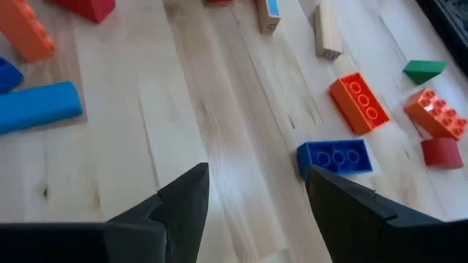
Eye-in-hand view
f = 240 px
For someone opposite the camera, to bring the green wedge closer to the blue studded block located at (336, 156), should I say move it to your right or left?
Right

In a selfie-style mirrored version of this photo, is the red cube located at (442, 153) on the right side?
No

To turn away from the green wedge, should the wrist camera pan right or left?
Left

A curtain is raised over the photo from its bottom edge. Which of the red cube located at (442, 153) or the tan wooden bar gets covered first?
The red cube

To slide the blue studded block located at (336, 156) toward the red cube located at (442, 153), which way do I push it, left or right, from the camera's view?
Right

